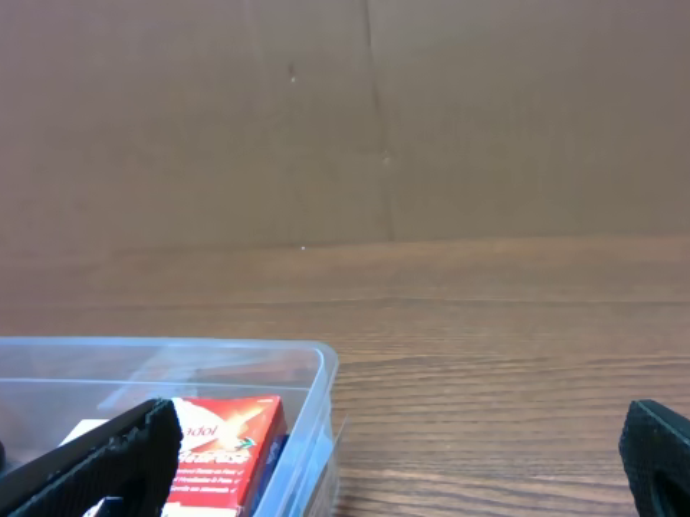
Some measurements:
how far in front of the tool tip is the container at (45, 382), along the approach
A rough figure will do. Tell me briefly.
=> Roughly 19 cm ahead of the tips.
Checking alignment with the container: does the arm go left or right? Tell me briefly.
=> Left, as far as I can tell.
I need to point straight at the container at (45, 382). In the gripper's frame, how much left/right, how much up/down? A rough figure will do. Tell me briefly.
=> The gripper should go 25 cm left and 15 cm down.
